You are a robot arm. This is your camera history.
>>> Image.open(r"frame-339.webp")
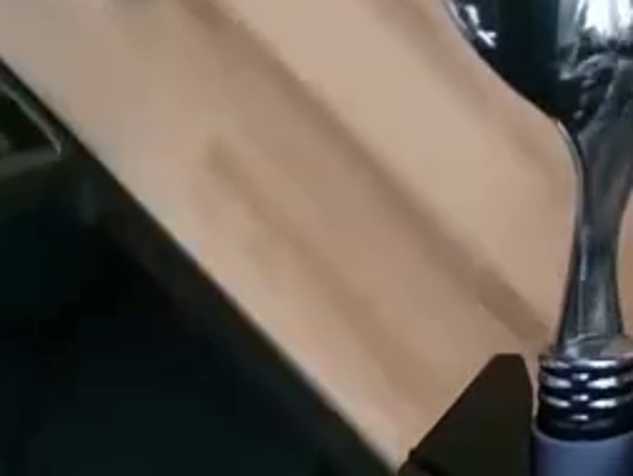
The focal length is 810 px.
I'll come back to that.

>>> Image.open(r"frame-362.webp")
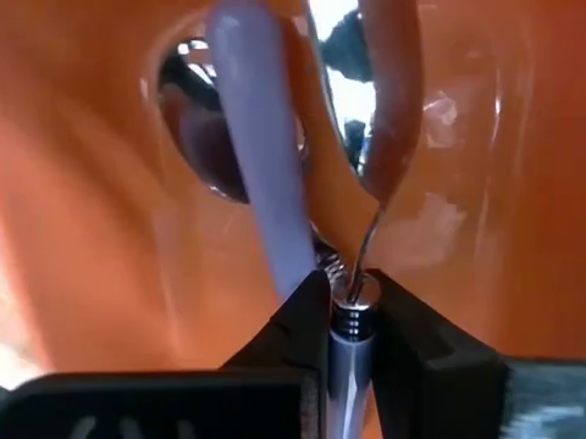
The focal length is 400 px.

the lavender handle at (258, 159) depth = 4.4 inches
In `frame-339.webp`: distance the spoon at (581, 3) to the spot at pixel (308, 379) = 10.6 inches
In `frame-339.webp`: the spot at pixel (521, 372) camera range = 3.7 inches
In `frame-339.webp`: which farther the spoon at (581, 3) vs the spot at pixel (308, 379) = the spot at pixel (308, 379)
